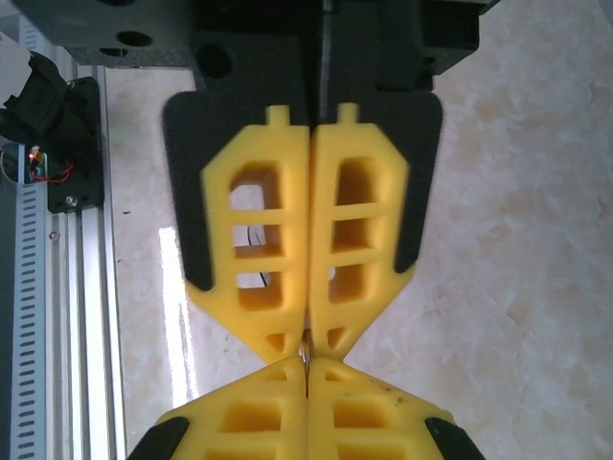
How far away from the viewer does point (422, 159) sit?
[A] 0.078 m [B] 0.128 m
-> A
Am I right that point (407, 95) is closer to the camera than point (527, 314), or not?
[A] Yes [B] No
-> A
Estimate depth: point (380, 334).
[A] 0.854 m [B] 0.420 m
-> B
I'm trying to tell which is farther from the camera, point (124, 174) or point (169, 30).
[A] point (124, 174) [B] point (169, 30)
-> A
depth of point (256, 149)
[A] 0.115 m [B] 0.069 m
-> B
